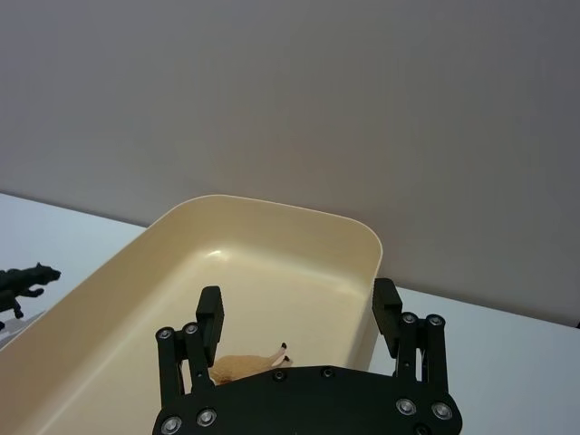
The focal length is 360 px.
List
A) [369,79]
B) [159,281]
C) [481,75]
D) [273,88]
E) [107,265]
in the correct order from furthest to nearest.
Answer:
[159,281], [107,265], [273,88], [369,79], [481,75]

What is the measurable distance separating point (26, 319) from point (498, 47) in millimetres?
526

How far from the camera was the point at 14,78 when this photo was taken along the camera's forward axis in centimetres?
43.6

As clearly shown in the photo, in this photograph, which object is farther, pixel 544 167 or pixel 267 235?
pixel 267 235

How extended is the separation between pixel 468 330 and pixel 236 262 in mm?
260

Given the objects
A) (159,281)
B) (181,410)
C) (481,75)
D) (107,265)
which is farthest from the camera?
(159,281)

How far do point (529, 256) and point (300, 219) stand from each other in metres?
0.21

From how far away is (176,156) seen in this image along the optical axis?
41.3 centimetres

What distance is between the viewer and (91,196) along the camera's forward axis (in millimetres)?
538

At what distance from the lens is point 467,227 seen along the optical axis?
31.5 cm

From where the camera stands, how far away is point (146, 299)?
1.272ft

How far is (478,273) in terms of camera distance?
0.34 meters

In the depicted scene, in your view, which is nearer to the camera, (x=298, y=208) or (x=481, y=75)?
(x=481, y=75)

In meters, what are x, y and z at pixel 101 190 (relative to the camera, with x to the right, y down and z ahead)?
(-0.272, -0.040, 0.516)

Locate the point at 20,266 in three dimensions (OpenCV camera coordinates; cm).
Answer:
(-36.2, 6.6, 47.7)

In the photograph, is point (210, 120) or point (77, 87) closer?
point (210, 120)

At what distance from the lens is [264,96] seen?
0.32m

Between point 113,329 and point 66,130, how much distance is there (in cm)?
27.4

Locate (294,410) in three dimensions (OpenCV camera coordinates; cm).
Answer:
(0.2, 5.8, 10.6)

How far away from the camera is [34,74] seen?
419mm

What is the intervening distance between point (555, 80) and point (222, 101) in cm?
26.1

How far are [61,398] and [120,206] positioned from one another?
0.28 metres

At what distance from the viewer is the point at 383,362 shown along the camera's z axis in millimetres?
322
